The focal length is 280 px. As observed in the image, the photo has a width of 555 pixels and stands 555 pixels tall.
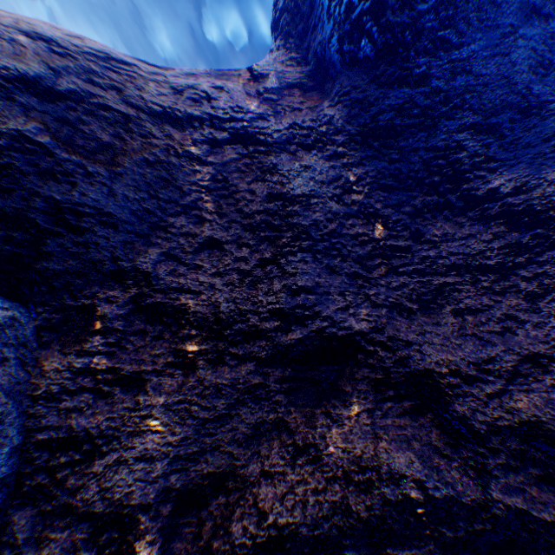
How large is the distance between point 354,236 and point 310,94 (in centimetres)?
166

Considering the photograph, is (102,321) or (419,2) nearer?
(102,321)

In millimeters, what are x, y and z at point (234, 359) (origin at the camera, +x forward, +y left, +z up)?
(1936, 299, -572)

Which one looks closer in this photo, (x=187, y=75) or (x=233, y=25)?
(x=187, y=75)

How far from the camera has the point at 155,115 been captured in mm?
2275

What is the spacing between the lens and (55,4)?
16422mm

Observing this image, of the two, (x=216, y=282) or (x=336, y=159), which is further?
(x=336, y=159)

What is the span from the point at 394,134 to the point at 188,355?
241 centimetres

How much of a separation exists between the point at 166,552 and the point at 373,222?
2.54 metres

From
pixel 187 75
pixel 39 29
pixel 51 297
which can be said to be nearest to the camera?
pixel 51 297

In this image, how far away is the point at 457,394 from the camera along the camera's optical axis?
1676mm

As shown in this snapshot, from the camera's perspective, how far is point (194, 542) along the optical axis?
154cm

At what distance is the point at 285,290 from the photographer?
6.86 feet

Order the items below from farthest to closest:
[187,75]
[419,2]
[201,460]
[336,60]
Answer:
[187,75] → [336,60] → [419,2] → [201,460]

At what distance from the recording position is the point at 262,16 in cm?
827

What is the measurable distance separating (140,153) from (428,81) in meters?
2.39

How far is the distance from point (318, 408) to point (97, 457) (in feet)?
4.49

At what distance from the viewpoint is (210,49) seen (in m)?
10.6

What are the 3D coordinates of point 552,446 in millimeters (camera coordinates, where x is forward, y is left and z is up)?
(1431, -1419, -870)

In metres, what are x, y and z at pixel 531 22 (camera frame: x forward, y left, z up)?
(2.28, -2.08, 2.09)

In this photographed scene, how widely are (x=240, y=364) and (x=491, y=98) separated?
282 centimetres

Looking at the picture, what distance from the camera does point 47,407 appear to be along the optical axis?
1637mm

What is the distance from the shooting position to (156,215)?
7.14 ft
